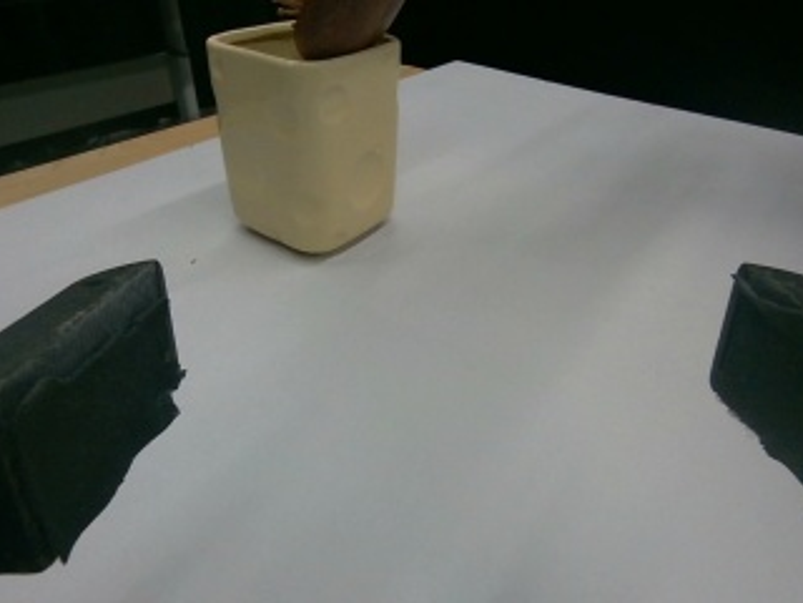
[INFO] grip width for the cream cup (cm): 9.7
